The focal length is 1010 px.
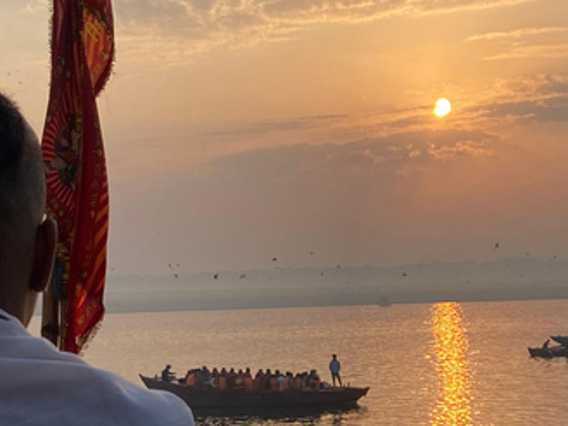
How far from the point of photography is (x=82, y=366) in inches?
50.2

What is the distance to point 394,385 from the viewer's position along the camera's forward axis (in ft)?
243

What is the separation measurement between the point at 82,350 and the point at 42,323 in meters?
0.30

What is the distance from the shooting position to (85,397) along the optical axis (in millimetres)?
1253

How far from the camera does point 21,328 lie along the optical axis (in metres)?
1.36

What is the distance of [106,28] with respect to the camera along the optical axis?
3.87 meters

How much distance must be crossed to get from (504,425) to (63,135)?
5182 centimetres

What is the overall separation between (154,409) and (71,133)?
2521mm

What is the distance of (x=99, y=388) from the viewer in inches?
49.8

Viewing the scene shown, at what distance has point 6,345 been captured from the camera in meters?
1.27

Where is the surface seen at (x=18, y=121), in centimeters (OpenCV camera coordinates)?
(-38, -13, 142)

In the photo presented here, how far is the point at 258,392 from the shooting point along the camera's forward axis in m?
47.5

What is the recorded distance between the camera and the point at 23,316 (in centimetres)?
145

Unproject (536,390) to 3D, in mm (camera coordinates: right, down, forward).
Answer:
(16809, 11902, 67730)

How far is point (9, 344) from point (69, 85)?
2481 millimetres

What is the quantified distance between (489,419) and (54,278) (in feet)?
178

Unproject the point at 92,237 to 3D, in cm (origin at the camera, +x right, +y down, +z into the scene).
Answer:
(-69, 9, 361)

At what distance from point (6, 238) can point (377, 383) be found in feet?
247
